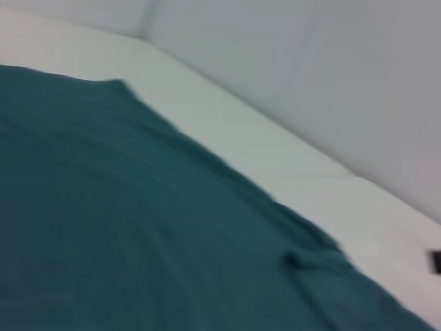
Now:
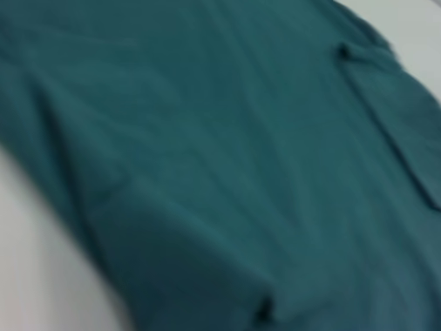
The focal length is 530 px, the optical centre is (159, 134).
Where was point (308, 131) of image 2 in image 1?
out of view
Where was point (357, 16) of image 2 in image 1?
[301, 218]
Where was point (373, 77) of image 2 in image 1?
[326, 284]
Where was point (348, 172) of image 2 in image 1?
out of view
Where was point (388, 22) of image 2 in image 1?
[334, 215]
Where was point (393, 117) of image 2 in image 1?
[354, 328]
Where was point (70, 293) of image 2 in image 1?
out of view
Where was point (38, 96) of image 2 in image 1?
out of view
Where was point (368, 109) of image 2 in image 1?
[326, 323]
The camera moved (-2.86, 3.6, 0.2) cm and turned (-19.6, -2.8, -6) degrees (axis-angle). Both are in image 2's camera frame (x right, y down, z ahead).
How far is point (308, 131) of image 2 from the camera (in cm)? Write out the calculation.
In image 1: out of view, so can't triangulate
Depth by eye: about 38.4 cm
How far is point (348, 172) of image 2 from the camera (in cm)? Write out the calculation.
In image 1: out of view, so can't triangulate
Depth by eye: about 37.0 cm
